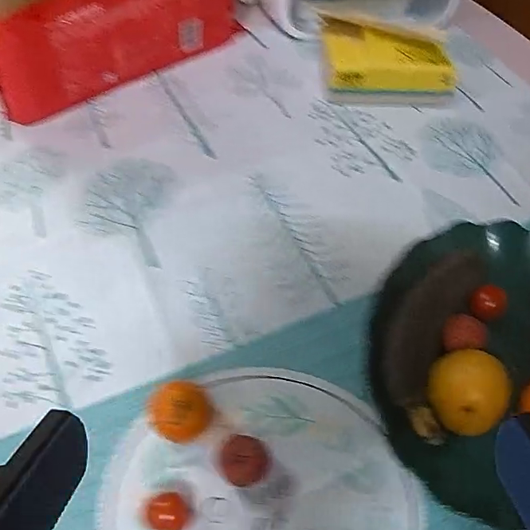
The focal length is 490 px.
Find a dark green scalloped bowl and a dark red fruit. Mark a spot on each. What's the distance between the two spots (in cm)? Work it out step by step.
Dark green scalloped bowl: pixel (496, 246), depth ~ 36.9 cm
Dark red fruit: pixel (244, 457), depth ~ 27.2 cm
Difference in the image plane ~ 23.3 cm
Depth difference = 36.9 - 27.2 = 9.7 cm
Straight-line distance = sqrt(difference in the image plane**2 + depth difference**2) = sqrt(23.3**2 + 9.7**2) = 25.2 cm
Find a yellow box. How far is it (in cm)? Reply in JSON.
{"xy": [389, 60], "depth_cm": 44.7}
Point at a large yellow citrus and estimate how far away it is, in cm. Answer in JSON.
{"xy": [468, 390], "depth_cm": 27.3}
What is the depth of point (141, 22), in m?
0.433
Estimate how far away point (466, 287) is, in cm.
33.6
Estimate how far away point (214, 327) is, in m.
0.345
